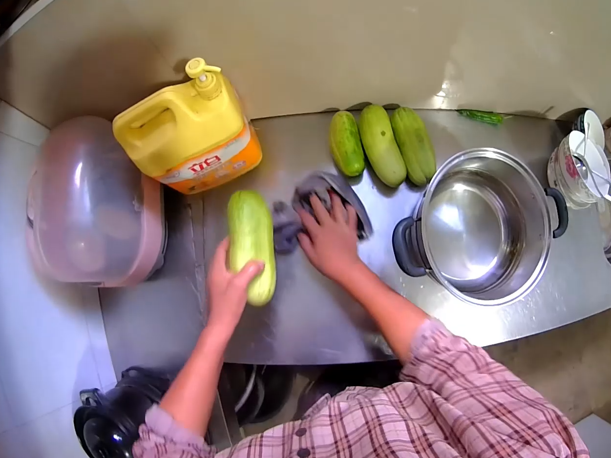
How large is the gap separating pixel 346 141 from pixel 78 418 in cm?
83.1

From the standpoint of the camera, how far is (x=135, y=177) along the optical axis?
1.700 ft

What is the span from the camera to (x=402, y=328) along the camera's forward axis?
401mm

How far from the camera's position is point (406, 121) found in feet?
1.783

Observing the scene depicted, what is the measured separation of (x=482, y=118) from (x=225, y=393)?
0.894 meters

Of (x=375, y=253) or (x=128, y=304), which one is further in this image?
(x=128, y=304)

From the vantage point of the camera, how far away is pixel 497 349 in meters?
1.277

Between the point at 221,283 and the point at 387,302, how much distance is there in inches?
9.77

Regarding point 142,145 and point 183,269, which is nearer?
point 142,145

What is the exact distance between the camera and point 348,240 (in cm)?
53.4

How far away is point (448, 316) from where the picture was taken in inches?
22.05

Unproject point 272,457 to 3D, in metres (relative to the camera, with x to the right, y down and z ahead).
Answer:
(-0.032, 0.232, 0.239)

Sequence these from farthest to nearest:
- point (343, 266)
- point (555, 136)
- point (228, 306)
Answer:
point (555, 136) → point (343, 266) → point (228, 306)

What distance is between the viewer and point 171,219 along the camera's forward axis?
0.642m

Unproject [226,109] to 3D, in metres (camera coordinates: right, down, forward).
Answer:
(-0.119, -0.180, 0.416)

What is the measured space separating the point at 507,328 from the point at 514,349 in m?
1.112

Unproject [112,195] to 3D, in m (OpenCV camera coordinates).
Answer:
(-0.384, -0.066, 0.510)

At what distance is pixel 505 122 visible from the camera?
0.575m

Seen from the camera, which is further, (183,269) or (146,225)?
(183,269)

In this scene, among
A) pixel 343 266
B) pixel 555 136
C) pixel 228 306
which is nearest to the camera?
pixel 228 306

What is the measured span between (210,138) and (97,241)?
1.104 feet

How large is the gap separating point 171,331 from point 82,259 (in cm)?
26.6

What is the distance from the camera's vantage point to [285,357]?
24.40 inches
